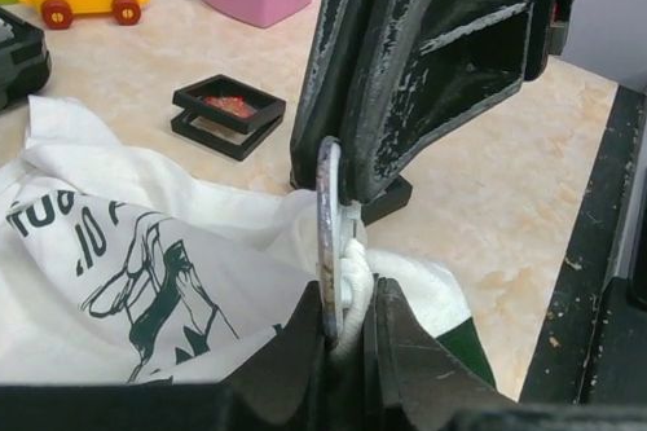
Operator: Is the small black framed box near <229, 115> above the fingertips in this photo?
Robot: yes
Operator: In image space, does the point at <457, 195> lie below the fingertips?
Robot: no
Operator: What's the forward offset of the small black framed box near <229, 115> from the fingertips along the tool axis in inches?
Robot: approx. 10.3 inches
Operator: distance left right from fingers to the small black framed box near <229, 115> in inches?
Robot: left: 3.9 inches
